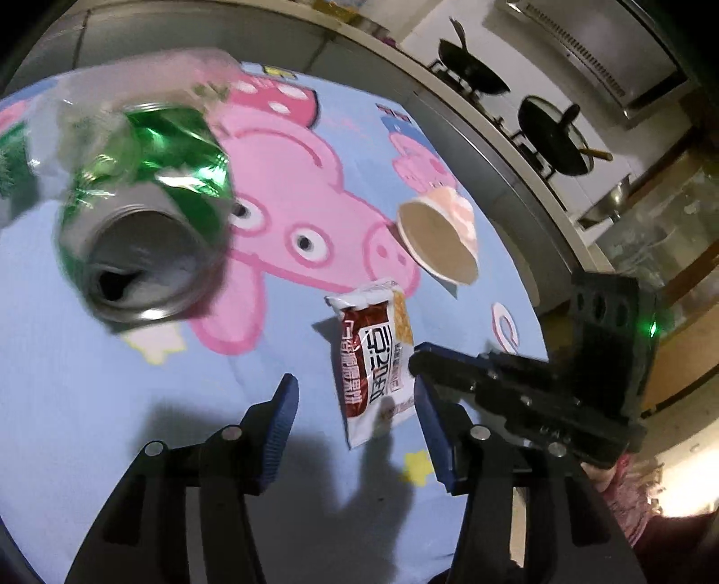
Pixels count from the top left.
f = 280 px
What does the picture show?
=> A wrist or gripper camera view of a crushed can, a paper cup and a small snack packet on a cartoon-pig tablecloth, with another gripper at the packet and a kitchen behind.
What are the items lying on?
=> A blue cartoon-print tablecloth.
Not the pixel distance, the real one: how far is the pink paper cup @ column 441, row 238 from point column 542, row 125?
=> 74.0 cm
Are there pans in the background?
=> Yes, on the stove.
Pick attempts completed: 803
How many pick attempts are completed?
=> 803 pick attempts are completed.
